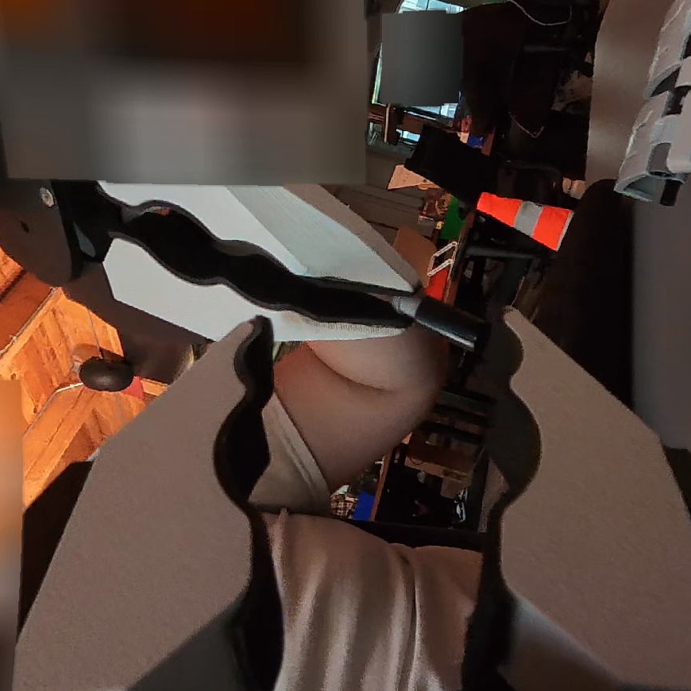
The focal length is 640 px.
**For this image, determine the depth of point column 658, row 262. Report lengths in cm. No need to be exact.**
26 cm from the camera.

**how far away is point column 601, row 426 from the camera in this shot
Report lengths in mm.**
About 94 mm.

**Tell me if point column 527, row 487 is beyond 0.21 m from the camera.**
Nope

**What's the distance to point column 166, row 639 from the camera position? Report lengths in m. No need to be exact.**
Maybe 0.07 m.

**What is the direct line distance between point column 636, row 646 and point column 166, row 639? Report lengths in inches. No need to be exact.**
Looks like 2 in.

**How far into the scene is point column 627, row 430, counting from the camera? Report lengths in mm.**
94 mm.

